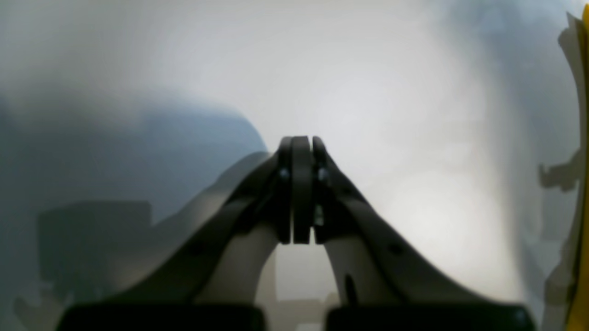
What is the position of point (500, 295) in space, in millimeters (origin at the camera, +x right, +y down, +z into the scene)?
(130, 82, 159)

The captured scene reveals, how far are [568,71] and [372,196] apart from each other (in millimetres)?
166

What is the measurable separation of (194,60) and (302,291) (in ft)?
0.46

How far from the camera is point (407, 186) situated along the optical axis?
0.15 m

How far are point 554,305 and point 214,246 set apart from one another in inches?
9.15

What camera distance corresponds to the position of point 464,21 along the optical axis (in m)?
0.16

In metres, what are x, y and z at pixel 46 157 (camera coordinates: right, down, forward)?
(-0.126, -0.005, 0.122)

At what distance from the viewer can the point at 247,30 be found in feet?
0.45

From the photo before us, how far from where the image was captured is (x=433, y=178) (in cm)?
15.3

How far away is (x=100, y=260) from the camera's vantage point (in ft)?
0.42

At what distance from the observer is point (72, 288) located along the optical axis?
12.5cm

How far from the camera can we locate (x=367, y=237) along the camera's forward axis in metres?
0.07

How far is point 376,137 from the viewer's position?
0.15m

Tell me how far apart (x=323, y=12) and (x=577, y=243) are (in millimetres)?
229

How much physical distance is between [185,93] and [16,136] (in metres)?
0.08

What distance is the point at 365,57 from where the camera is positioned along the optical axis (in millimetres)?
145

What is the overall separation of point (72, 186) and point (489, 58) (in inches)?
9.86

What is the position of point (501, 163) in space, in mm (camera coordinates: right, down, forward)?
(131, -3, 160)
